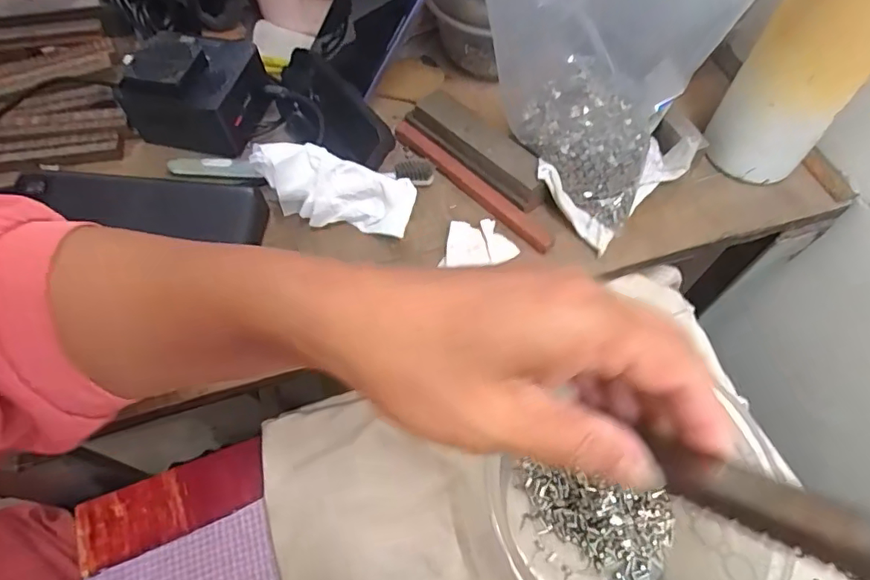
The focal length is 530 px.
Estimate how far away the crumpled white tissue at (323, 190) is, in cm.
34.4
